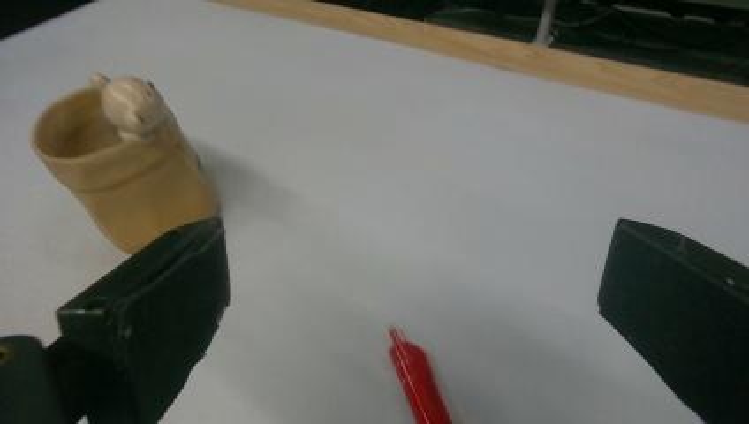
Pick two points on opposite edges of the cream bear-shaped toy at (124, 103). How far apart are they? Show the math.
True size ≈ 2.7 cm
Opposite edges: (106, 118), (152, 84)
Size in the image = √((152 − 106)² + (118 − 84)²) = 57 px
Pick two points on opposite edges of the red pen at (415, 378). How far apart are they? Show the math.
True size ≈ 1.5 cm
Opposite edges: (401, 384), (430, 372)
Size in the image = √((430 − 401)² + (384 − 372)²) = 31 px
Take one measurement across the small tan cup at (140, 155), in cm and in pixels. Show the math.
True size ≈ 6.4 cm
Opposite edges: (74, 195), (181, 131)
Size in the image = √((181 − 74)² + (195 − 131)²) = 125 px
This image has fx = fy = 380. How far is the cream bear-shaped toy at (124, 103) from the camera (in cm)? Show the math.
Depth = focal length × true size ÷ size in the image = 380 × 2.7 ÷ 57 = 18.0 cm
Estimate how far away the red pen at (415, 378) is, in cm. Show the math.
Depth = focal length × true size ÷ size in the image = 380 × 1.5 ÷ 31 = 18.4 cm
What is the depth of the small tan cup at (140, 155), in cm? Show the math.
Depth = focal length × true size ÷ size in the image = 380 × 6.4 ÷ 125 = 19.5 cm
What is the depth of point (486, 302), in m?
0.21
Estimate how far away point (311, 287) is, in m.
0.22
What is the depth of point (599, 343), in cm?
19.2
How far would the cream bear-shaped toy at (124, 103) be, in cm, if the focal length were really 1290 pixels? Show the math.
Depth = focal length × true size ÷ size in the image = 1290 × 2.7 ÷ 57 = 61.1 cm
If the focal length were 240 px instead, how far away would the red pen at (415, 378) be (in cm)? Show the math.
Depth = focal length × true size ÷ size in the image = 240 × 1.5 ÷ 31 = 11.6 cm
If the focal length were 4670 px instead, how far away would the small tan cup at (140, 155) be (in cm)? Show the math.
Depth = focal length × true size ÷ size in the image = 4670 × 6.4 ÷ 125 = 239.1 cm
